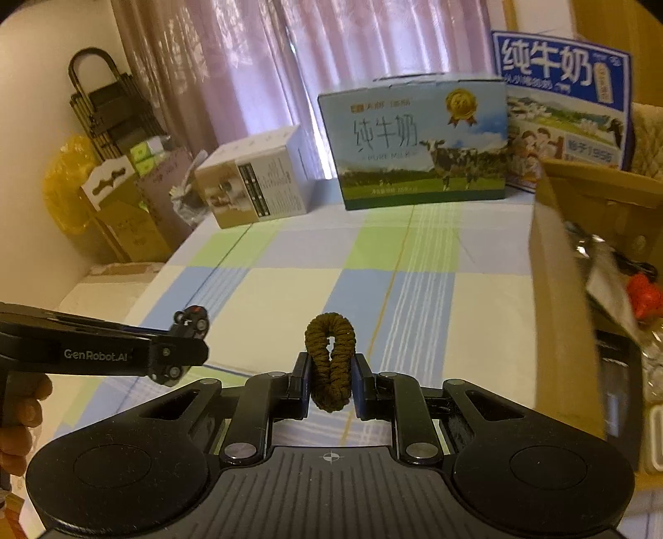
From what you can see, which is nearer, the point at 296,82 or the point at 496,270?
the point at 496,270

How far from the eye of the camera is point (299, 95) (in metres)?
1.225

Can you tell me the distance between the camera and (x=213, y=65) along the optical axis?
1176 millimetres

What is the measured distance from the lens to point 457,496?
43mm

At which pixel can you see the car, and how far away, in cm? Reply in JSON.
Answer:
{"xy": [192, 321], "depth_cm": 20.7}

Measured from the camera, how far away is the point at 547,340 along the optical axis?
21.4 cm

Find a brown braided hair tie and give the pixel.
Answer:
[330,357]

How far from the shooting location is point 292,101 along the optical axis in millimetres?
1257

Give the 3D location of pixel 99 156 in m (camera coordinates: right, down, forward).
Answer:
(-1.192, -0.674, 1.163)

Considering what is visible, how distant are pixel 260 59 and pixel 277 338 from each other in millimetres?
1379

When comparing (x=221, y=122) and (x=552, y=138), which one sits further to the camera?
(x=221, y=122)

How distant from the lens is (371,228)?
0.460m

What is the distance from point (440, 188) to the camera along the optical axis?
0.451 meters

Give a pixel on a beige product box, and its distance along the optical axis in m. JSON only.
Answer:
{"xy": [257, 176], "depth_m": 0.488}

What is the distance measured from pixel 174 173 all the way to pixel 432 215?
110.5 centimetres

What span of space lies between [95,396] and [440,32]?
1.500 m

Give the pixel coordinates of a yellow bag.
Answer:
(71,187)

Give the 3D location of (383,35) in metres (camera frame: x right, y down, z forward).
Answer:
(0.219, -1.039, 0.958)

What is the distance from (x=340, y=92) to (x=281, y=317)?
0.316m

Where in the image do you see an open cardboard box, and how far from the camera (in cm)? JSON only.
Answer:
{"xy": [580, 299], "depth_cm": 13.8}

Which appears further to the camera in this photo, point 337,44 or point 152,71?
point 152,71

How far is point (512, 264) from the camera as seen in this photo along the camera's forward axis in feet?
1.115
